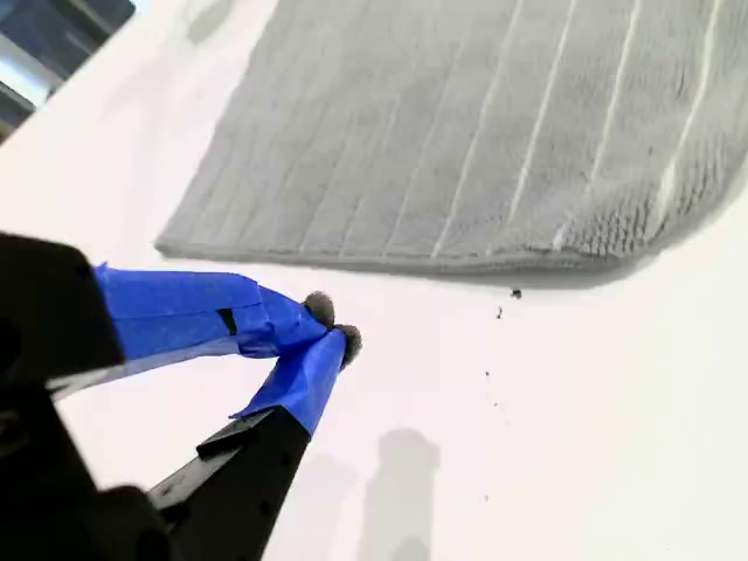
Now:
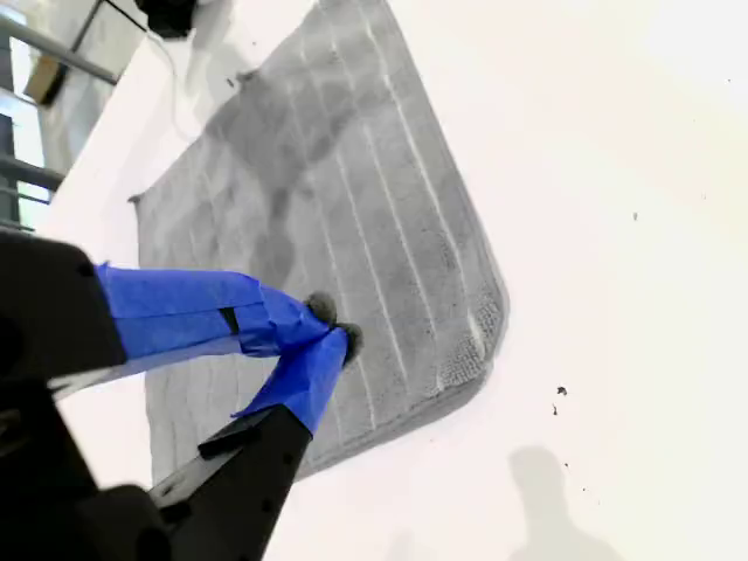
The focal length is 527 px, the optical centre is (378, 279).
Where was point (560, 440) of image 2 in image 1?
[492, 328]
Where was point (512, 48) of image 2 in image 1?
out of view
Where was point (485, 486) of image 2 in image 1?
[388, 363]
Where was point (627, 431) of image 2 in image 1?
[575, 333]
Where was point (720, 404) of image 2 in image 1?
[706, 323]
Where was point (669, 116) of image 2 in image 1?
out of view
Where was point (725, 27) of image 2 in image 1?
out of view
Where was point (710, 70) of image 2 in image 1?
out of view
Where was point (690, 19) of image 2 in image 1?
out of view
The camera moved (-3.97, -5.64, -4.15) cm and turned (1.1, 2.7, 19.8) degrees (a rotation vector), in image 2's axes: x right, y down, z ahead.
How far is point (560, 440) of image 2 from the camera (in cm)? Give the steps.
In image 1: (492, 328)
Lens distortion: small
Without the rotation = (492, 328) rotated by (-1.1, -2.7, -19.8) degrees = (478, 301)
Disparity in y = 301 - 440 = -139 px
Pixels from centre = 301 - 279 = 22 px
Depth = (focal length × move down - pixels from centre × move ahead) / disparity = (527 × (-5.64) - 22 × (-4.15)) / (-139) = (-2972.28 - (-91.3)) / (-139) = -2880.98 / (-139) = 20.7 cm
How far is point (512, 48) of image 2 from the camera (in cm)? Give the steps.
In image 1: out of view, so can't triangulate
Depth ≈ 25.0 cm
